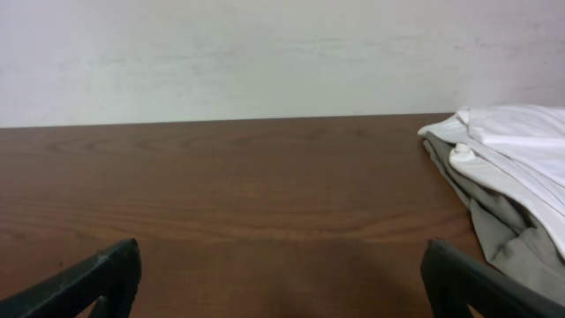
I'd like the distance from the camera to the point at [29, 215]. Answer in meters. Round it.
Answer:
0.39 m
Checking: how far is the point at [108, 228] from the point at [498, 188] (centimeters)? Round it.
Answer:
46 cm
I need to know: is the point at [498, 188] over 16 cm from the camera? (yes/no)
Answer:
yes
